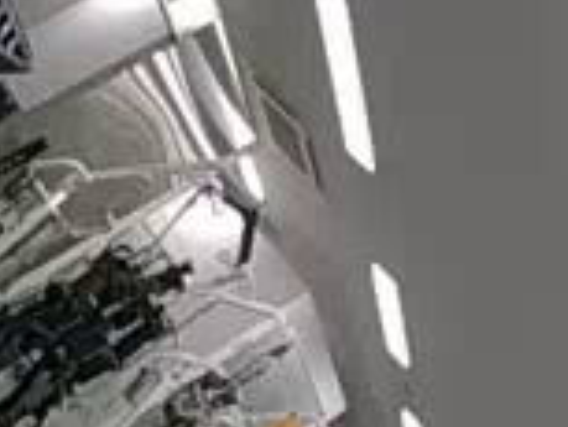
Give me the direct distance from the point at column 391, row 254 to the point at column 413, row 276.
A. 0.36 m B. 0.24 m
B.
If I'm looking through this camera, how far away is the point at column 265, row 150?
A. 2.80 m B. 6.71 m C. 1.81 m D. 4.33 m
B.
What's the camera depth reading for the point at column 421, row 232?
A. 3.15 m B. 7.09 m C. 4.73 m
C.
